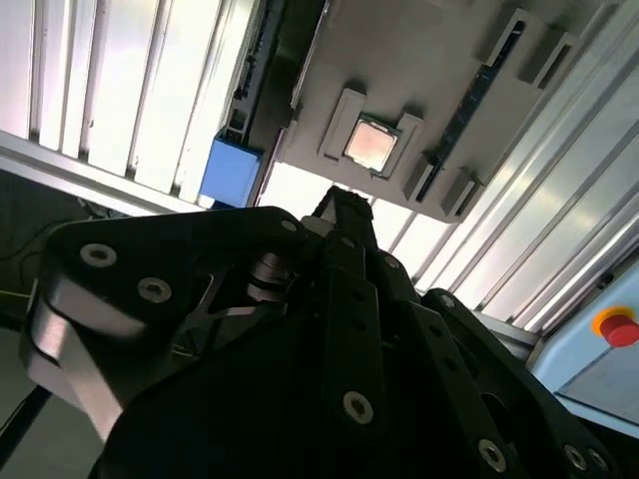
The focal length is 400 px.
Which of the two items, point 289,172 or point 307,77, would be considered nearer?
point 307,77

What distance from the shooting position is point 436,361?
3.27 inches

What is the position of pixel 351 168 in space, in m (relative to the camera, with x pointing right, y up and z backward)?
(0.028, 0.056, -0.321)

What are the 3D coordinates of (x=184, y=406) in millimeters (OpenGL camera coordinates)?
(-20, -26, -60)

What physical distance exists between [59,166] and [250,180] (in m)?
0.26

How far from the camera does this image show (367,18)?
0.27 meters

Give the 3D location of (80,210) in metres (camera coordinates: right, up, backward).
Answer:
(-0.784, 0.091, -1.299)

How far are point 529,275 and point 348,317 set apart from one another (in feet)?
1.19

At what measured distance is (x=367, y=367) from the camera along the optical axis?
0.07 m

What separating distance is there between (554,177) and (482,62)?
0.13m

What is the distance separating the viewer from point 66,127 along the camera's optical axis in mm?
320

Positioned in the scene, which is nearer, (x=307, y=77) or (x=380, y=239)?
(x=307, y=77)

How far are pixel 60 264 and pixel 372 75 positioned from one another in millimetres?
262

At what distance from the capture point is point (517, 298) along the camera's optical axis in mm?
400

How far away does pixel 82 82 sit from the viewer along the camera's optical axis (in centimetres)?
30.2

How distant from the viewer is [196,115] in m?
0.31

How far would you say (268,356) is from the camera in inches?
2.98

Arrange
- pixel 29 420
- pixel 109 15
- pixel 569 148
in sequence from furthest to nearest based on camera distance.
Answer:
pixel 29 420, pixel 569 148, pixel 109 15

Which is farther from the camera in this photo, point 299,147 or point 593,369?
point 593,369

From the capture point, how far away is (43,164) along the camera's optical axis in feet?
1.10

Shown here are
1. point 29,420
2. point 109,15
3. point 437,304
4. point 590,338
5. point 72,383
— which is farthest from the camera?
point 29,420

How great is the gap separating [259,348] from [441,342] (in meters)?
0.04

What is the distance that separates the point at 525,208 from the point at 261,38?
0.956 ft
